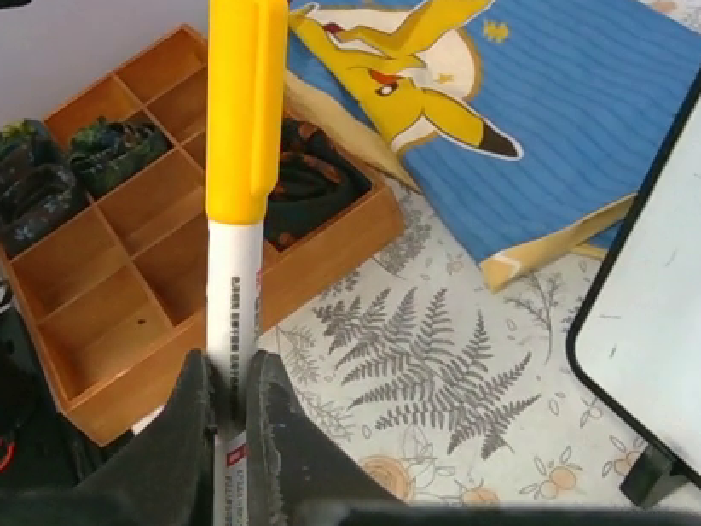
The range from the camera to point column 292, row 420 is 4.1 in.
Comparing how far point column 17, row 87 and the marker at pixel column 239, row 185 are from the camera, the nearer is the marker at pixel column 239, row 185.
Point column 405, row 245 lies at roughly 20.7 in from the camera.
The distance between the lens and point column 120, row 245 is 21.1 in.
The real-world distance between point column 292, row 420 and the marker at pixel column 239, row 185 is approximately 1.6 in.
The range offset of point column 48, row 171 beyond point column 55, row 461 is 4.6 in.
